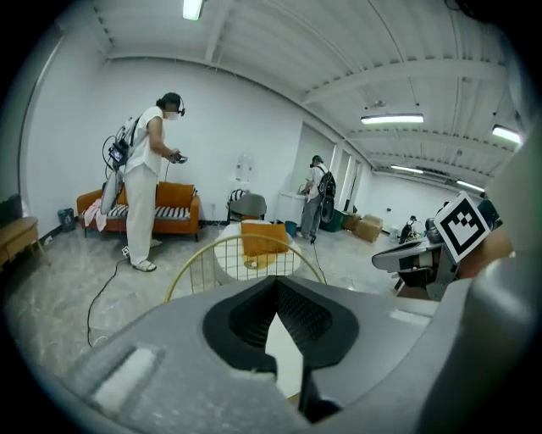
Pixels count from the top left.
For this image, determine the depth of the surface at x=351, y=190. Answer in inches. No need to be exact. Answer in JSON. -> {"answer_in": 184}
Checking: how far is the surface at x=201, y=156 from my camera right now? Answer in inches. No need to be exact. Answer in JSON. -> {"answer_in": 70}
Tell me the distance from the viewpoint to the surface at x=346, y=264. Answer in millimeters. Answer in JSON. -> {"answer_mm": 1745}
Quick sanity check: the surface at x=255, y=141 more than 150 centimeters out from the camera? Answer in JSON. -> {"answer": true}
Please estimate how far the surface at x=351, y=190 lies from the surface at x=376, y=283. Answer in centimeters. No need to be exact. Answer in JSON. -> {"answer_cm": 421}
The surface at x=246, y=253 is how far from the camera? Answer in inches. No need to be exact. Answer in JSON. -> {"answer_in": 49}
